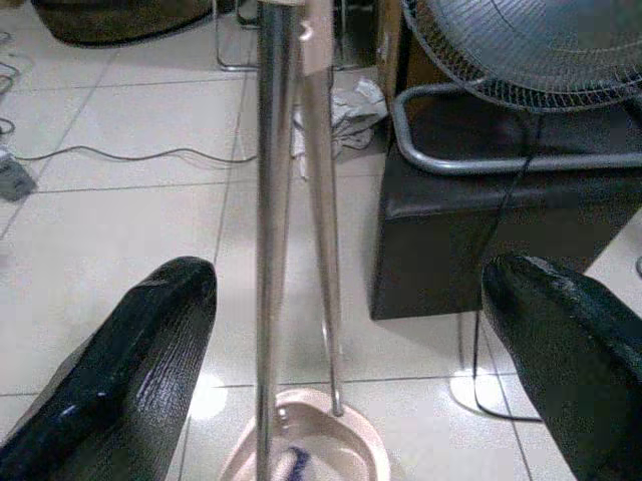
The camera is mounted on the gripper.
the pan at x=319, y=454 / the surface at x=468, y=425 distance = 10.2 in
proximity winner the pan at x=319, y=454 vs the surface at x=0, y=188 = The pan at x=319, y=454
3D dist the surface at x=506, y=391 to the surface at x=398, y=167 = 17.6 in
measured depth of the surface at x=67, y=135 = 49.4 in
